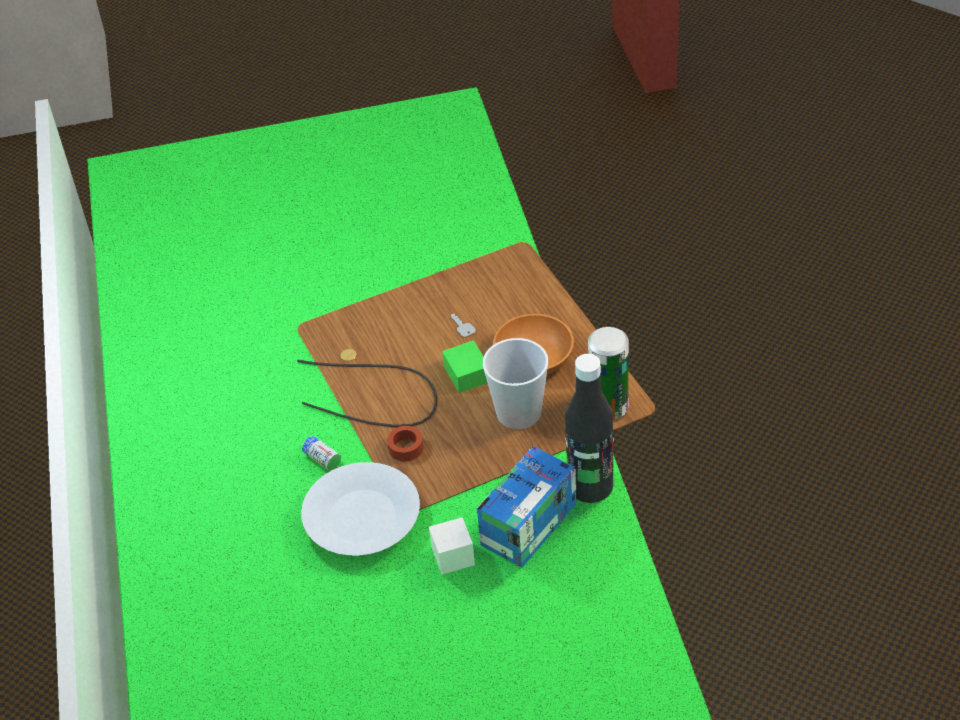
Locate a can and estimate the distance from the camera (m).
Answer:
[612, 366], 2.095 m

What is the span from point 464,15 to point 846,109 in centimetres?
106.3

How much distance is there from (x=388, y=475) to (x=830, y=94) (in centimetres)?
225.9

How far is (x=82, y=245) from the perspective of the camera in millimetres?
2641

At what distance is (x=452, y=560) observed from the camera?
6.575 feet

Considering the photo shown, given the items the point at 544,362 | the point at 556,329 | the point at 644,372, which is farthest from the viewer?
the point at 644,372

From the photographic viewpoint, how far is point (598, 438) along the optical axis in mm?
1995

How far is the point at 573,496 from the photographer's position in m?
2.062

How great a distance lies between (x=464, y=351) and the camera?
2241mm

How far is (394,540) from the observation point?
2033mm

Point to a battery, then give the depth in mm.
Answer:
(321,453), 2139 mm

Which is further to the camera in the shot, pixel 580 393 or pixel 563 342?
pixel 563 342

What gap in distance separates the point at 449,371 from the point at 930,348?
1486mm

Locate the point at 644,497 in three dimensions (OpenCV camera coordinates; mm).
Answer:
(320, 268, 3126)

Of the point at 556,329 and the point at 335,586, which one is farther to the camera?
the point at 556,329

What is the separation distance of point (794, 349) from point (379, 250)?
1.242 metres

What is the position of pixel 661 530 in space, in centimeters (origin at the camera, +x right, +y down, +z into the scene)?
(34.7, 32.6, 306.8)

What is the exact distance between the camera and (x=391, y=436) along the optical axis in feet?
7.074

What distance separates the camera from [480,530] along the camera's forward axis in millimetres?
2021
